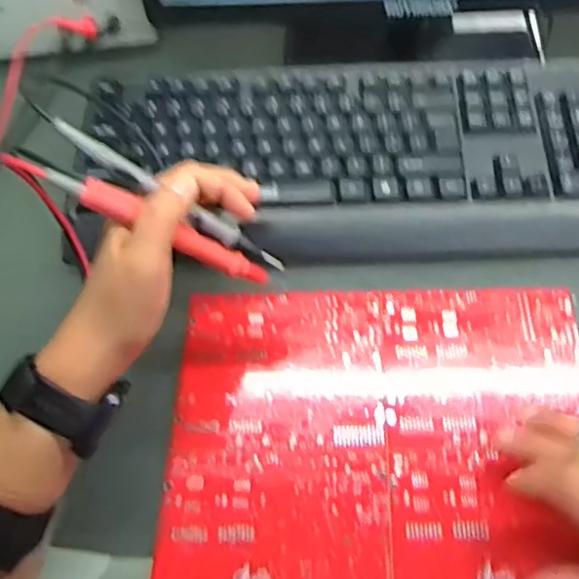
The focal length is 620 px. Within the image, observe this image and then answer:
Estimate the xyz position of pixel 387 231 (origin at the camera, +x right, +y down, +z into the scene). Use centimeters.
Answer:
(7.2, -4.3, 44.9)

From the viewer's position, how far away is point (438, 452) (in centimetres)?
38.2

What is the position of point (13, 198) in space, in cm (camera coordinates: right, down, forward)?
(-21.2, -7.2, 49.9)

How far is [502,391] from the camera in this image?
1.292ft

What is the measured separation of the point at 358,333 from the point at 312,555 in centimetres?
13.1

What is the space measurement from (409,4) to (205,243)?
0.885 ft

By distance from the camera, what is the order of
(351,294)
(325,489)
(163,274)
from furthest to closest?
(351,294), (325,489), (163,274)

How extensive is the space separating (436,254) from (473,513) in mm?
175

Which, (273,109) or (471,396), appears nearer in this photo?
(471,396)

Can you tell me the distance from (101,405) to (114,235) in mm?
90

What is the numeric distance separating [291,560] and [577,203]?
0.969ft

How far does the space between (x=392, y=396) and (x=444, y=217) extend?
13.3 centimetres

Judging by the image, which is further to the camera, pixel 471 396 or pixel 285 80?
pixel 285 80

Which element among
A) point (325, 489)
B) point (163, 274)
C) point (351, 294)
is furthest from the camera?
point (351, 294)

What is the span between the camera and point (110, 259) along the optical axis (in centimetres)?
33.2

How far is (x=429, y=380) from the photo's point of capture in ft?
1.32

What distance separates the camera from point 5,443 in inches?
13.09

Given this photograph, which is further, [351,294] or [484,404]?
[351,294]

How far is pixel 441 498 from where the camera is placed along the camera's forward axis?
1.218ft

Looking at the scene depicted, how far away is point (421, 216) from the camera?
442mm

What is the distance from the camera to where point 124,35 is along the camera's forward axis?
1.752 feet

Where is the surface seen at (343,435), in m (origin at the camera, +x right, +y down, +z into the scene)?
(0.034, 0.087, 0.393)

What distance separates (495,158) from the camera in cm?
43.7
